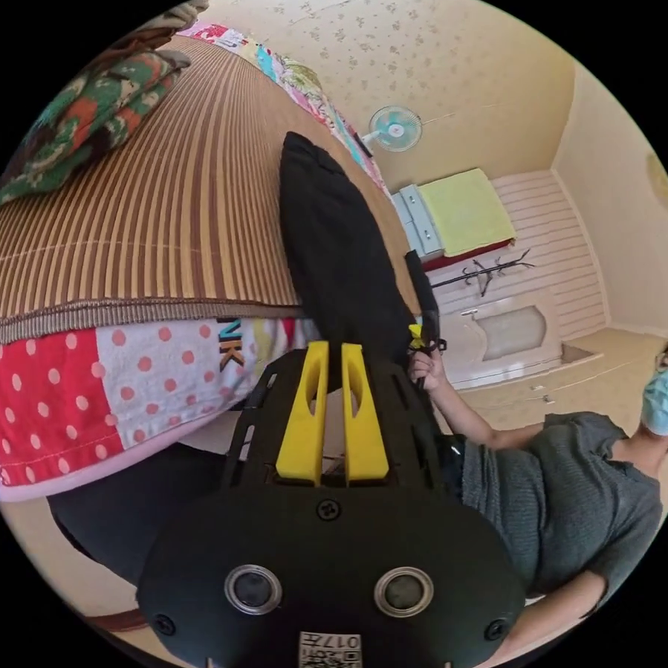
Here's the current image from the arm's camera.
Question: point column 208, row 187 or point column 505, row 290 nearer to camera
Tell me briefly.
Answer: Point column 208, row 187, it seems.

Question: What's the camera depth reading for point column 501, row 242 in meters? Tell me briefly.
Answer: About 1.72 m.

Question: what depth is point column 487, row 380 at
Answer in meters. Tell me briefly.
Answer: The depth is 2.14 m.

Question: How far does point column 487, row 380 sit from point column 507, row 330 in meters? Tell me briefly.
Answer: Around 0.66 m, point to point.

